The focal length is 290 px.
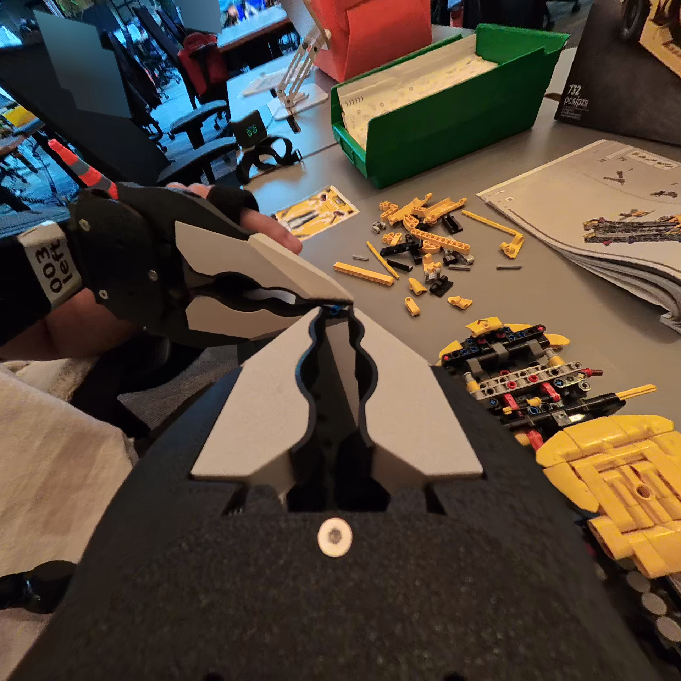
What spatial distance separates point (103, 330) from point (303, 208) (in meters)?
0.345

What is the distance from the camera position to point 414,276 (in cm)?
33.9

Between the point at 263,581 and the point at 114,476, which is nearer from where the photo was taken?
the point at 263,581

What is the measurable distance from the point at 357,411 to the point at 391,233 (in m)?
0.248

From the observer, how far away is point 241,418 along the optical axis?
76 millimetres

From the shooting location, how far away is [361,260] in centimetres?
38.0

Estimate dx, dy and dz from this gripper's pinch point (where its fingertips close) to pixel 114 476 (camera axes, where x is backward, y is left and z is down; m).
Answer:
(-0.092, 0.192, 0.132)

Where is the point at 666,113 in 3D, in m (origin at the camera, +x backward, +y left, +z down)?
(-0.342, -0.390, -0.271)

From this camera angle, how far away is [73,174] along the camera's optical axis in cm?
236.8

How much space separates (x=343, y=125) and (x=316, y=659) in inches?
26.99

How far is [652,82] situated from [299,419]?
0.568 m

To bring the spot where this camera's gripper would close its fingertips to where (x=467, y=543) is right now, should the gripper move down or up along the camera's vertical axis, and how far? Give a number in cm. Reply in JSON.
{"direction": "down", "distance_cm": 5.0}

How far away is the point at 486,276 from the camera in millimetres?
312

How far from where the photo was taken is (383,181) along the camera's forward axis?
1.491 feet

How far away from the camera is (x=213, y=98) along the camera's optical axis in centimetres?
241.9

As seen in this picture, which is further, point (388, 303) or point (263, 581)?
point (388, 303)

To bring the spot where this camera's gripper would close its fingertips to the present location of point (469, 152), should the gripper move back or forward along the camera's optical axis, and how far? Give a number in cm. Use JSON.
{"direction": "forward", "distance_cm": 30.8}

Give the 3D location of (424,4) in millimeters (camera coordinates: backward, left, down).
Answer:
(-733, -215, -861)

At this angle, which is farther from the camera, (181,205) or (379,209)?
(379,209)

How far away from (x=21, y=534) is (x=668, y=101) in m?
0.737

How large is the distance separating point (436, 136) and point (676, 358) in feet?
1.284

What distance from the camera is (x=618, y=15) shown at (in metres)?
0.339

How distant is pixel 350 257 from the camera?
1.276ft

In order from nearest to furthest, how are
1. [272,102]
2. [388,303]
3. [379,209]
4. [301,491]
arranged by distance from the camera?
1. [301,491]
2. [388,303]
3. [379,209]
4. [272,102]

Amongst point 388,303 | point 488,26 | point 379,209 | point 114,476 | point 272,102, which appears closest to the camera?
point 114,476

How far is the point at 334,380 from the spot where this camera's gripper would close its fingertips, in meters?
0.124

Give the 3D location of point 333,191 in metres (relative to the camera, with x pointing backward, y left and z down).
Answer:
(-0.502, 0.013, -0.261)
